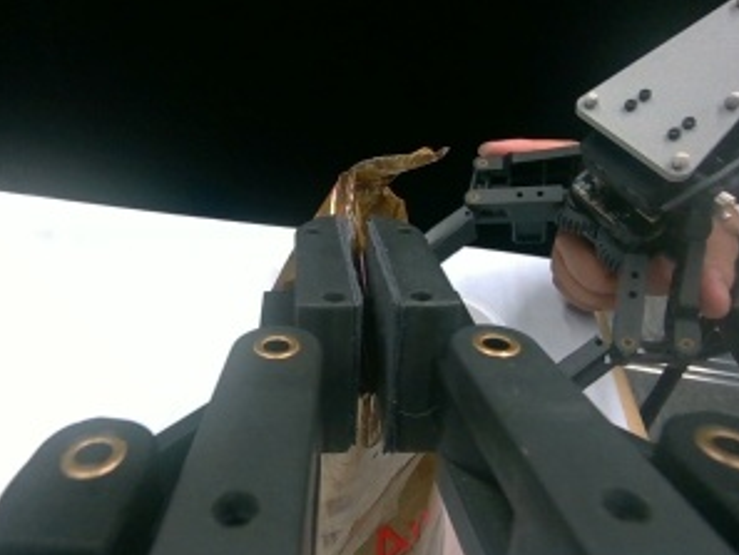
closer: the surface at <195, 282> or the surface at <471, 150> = surface at <195, 282>
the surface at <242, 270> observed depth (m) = 0.39
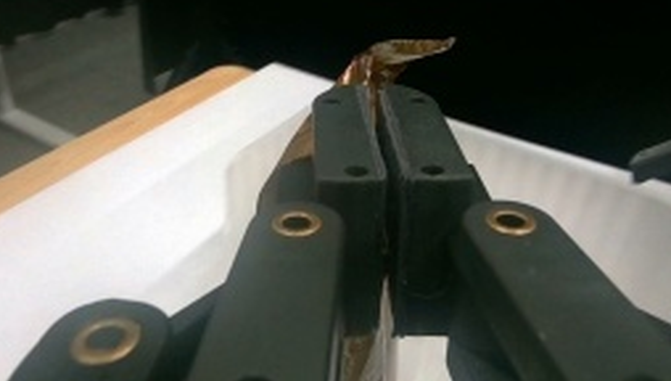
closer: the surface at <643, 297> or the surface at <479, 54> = surface at <643, 297>
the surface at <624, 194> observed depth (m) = 0.31
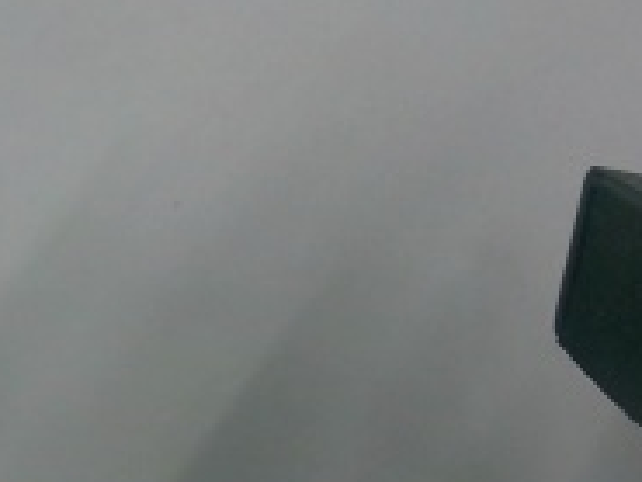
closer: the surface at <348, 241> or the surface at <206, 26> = surface at <348, 241>
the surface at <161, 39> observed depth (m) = 0.18
